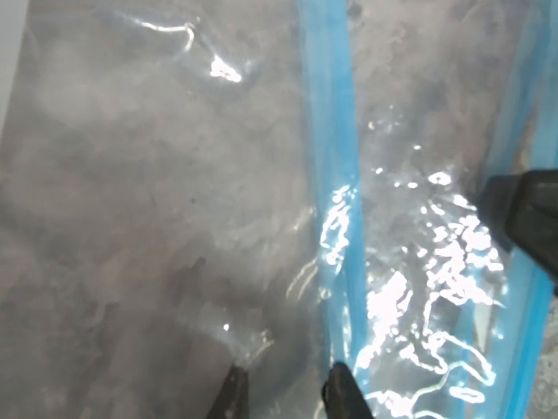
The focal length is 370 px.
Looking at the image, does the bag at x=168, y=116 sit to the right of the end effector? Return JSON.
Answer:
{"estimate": false}
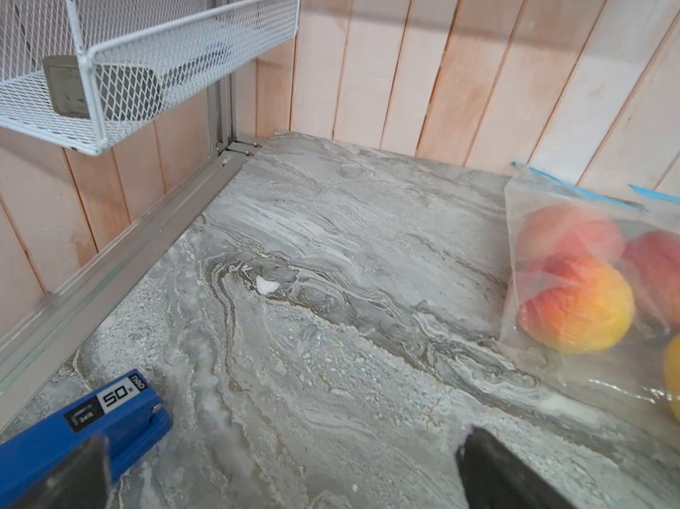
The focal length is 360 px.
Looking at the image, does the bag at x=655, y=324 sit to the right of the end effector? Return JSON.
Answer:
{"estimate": true}
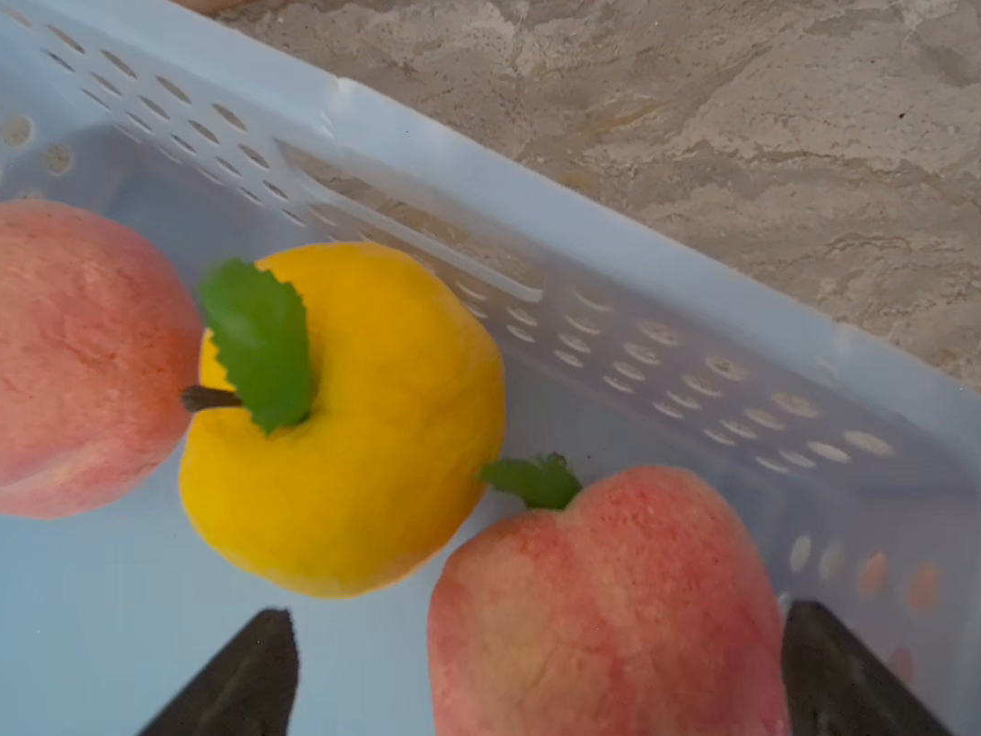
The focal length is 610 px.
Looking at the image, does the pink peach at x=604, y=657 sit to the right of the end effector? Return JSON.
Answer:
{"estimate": true}
